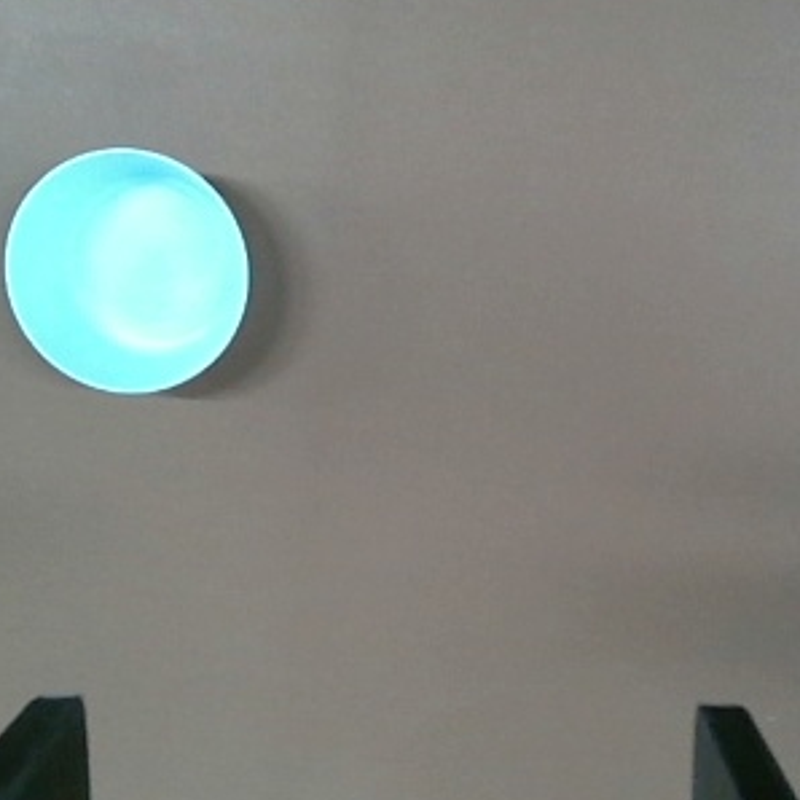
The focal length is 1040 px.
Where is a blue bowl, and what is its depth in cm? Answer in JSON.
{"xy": [127, 272], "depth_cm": 54.3}
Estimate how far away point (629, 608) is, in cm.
57.0
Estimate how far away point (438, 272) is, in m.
0.55
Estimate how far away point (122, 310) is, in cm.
54.6
